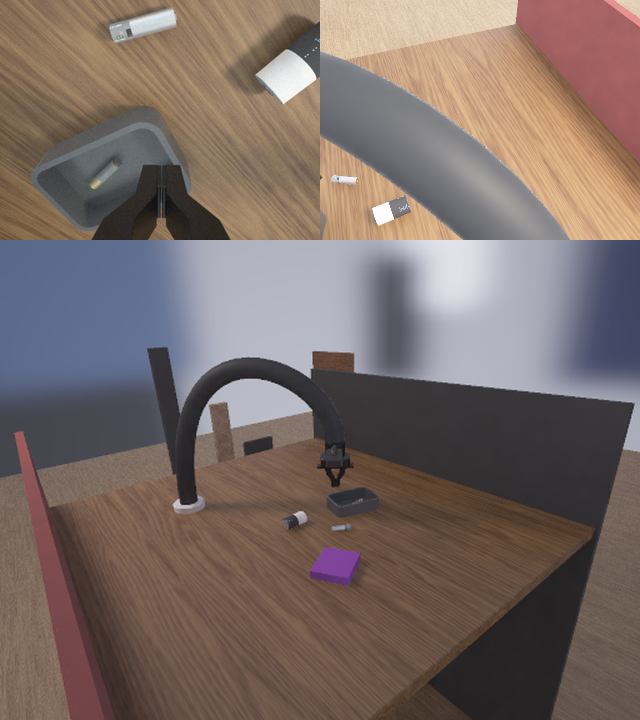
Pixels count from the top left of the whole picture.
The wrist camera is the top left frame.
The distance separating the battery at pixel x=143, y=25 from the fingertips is 11.3 cm.
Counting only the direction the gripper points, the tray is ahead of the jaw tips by 9.3 cm.
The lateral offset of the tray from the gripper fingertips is 8.2 cm left.
